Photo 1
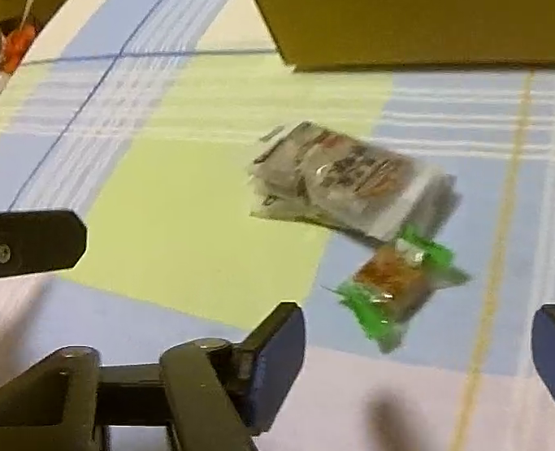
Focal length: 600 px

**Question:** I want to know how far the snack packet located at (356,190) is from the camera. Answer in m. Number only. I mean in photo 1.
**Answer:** 0.232

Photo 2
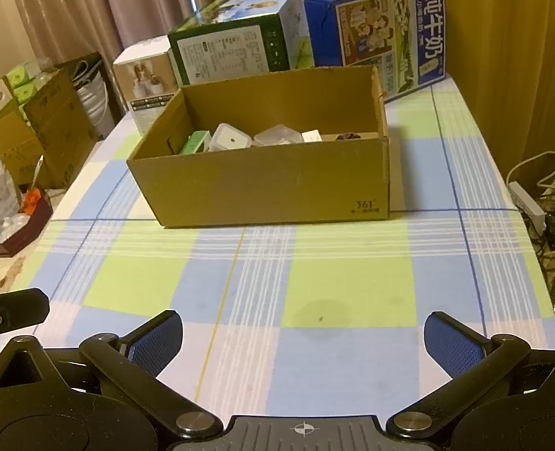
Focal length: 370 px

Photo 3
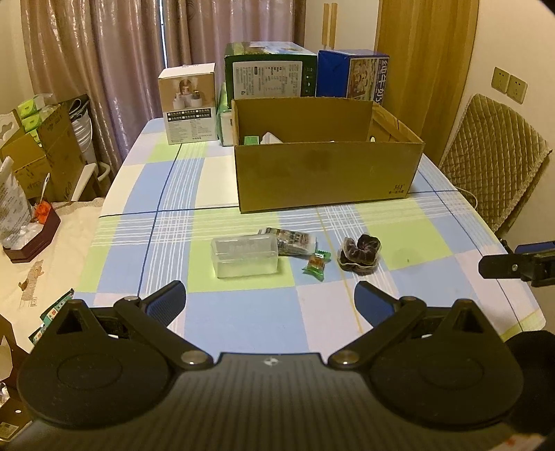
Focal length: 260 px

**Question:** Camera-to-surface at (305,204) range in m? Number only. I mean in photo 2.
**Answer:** 0.472

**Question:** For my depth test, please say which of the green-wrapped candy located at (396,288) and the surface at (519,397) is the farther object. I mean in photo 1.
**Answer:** green-wrapped candy located at (396,288)

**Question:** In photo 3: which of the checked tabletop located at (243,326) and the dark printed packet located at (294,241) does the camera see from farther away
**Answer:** dark printed packet

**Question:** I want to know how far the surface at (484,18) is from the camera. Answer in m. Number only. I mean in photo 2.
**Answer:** 0.631

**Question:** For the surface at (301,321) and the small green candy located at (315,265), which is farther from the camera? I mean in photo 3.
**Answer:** small green candy located at (315,265)

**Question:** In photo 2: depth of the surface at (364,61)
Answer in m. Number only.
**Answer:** 0.595

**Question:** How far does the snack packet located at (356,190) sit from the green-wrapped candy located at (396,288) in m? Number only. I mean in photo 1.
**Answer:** 0.043

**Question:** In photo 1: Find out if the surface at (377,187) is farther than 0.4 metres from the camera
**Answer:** Nope

